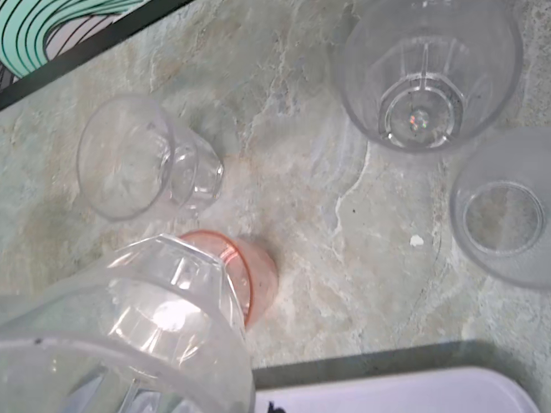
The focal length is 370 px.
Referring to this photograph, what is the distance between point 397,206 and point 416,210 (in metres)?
0.01

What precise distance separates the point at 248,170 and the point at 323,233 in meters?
0.08

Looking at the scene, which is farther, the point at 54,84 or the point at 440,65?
the point at 54,84

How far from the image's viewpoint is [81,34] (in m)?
0.41

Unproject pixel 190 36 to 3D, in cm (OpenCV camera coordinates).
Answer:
(-8.0, -14.9, 35.0)

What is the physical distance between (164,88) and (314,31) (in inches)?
5.80

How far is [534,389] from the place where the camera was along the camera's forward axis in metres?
0.24

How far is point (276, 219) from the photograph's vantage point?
0.31 metres

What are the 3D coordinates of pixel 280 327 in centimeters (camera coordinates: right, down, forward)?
(0.3, 9.1, 29.7)

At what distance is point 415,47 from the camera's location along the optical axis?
284 mm

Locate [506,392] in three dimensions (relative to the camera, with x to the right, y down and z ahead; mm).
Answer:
(144, 110, 243)

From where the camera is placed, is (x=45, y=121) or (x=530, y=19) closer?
(x=530, y=19)

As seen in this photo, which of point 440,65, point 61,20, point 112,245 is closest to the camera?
point 440,65

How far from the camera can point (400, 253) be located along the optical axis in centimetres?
27.4

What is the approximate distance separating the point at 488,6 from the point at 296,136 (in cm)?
15.5

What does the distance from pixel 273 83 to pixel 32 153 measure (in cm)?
28.9

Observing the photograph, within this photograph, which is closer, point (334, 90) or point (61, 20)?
point (334, 90)

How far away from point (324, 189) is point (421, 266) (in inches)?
3.41

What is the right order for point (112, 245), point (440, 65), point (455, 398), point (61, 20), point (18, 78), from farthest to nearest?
point (18, 78), point (61, 20), point (112, 245), point (440, 65), point (455, 398)

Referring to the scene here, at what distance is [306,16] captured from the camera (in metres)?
0.32

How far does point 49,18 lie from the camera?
0.39 meters

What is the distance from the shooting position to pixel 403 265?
0.27 meters

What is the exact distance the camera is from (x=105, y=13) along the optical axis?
397 millimetres
